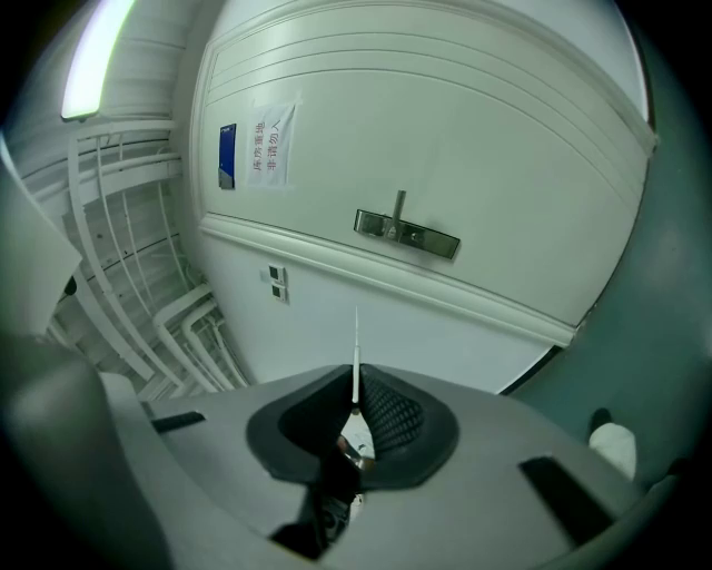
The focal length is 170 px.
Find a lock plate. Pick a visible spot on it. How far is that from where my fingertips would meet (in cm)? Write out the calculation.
Where the fingertips would meet: at (346, 362), depth ≈ 10.7 cm
Lock plate: at (406, 233), depth ≈ 47.9 cm
Forward = object depth - fingertip depth = 47.9 - 10.7 = 37.2 cm
Right of the fingertips ≈ 15.4 cm
Down from the fingertips ≈ -20.2 cm
Distance = √(forward² + right² + down²) = √(37.2² + 15.4² + (-20.2)²) = 45.0 cm
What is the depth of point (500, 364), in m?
0.61
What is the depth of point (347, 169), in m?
0.44
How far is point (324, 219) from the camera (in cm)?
54.6
